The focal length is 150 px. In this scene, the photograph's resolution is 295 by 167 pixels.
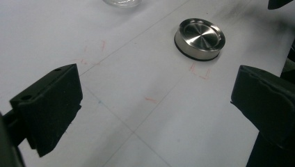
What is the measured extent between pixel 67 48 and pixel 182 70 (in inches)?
6.16

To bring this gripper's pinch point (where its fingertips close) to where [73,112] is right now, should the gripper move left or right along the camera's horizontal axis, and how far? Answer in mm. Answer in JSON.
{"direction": "left", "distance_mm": 43}

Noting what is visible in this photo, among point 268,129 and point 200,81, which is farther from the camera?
point 200,81

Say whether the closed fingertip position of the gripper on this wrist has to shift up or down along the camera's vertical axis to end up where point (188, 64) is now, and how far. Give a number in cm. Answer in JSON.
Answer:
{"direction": "up", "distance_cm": 2.2}

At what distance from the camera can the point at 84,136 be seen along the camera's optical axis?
0.480 feet

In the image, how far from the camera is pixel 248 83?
0.075 meters

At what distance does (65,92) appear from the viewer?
0.072m

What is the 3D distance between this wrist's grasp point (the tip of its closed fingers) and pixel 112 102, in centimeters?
7.9

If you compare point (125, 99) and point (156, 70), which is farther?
point (156, 70)

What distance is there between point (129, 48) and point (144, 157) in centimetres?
14.1

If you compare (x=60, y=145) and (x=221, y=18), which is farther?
(x=221, y=18)

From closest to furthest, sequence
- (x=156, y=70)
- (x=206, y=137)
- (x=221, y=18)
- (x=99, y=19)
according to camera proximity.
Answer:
(x=206, y=137) < (x=156, y=70) < (x=99, y=19) < (x=221, y=18)

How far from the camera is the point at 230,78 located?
0.690ft

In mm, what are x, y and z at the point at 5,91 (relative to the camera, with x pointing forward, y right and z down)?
(159, -151, 8)

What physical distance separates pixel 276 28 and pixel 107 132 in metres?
0.365

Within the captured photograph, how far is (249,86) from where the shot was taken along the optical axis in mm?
74

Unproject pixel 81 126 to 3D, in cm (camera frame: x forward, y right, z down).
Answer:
(15.0, -6.6, 4.3)

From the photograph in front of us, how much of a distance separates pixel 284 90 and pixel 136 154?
125mm

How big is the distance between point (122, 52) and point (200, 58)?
0.357 ft

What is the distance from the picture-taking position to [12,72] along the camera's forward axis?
170 millimetres

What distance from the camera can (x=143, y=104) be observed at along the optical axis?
172 mm

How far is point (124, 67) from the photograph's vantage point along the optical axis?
196mm

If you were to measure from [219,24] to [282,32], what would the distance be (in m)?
0.134

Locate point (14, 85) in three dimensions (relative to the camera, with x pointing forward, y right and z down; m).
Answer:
(0.163, -0.145, 0.002)

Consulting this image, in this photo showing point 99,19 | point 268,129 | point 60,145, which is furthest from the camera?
point 99,19

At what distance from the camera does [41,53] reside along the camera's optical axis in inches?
7.44

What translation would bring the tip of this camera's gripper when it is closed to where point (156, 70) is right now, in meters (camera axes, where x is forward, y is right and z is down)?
(0.092, 0.007, -0.013)
